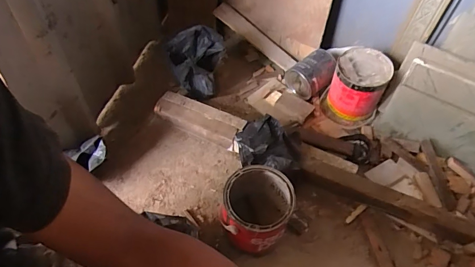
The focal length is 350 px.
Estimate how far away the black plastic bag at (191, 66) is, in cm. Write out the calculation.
Endpoints: (196, 24), (197, 99)
Physical size: about 21.5 cm
Size in the image = sqrt((197 - 196)^2 + (99 - 24)^2) = 75 px
Distance = focal length * physical size / size in the image = 350 * 21.5 / 75 = 100.3 cm
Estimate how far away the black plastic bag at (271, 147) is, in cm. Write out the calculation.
Endpoints: (236, 143), (296, 143)
Physical size: about 14.9 cm
Size in the image = 296 - 236 = 60 px
Distance = focal length * physical size / size in the image = 350 * 14.9 / 60 = 86.9 cm
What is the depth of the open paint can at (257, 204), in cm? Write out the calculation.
Endpoints: (257, 165), (257, 253)
Physical size: about 20.2 cm
Size in the image = 253 - 165 = 88 px
Distance = focal length * physical size / size in the image = 350 * 20.2 / 88 = 80.3 cm
